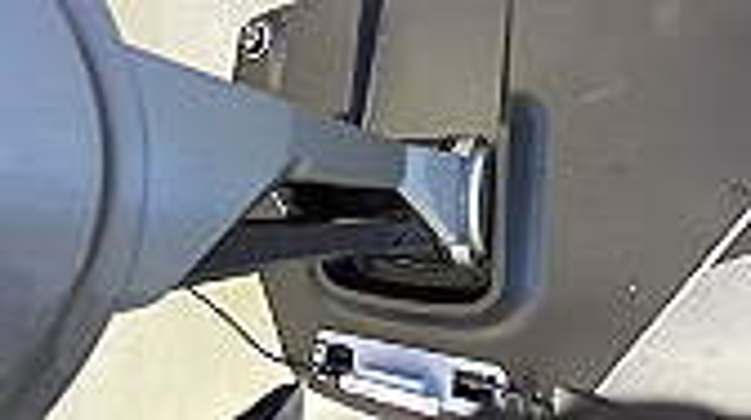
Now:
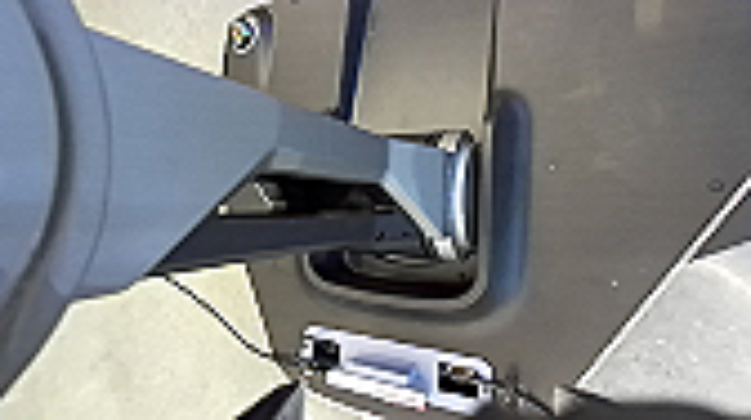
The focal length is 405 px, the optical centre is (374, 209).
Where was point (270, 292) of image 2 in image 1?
[283, 298]
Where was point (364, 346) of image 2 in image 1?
[376, 350]
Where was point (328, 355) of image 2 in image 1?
[341, 359]
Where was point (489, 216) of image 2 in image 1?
[504, 221]
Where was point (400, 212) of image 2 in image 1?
[414, 216]
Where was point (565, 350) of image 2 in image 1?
[582, 356]
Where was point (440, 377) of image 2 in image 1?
[454, 382]
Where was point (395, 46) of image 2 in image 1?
[407, 50]
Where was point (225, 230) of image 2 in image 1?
[248, 238]
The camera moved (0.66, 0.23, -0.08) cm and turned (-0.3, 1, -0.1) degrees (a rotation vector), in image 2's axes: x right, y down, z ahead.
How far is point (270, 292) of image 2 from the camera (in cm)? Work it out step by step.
Match in image 1: (283, 298)
Lens distortion: small
Corrected for the turn = (283, 298) rotated by (0.3, -1, 0.1) degrees = (275, 296)
Parallax in x = 275 - 270 = 5 px, too small to triangulate
Depth ≈ 52.2 cm
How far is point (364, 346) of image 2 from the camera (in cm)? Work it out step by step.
Match in image 1: (376, 350)
Lens distortion: small
Corrected for the turn = (376, 350) rotated by (0.3, -1, 0.1) degrees = (369, 348)
Parallax in x = 369 - 364 = 5 px, too small to triangulate
Depth ≈ 44.6 cm
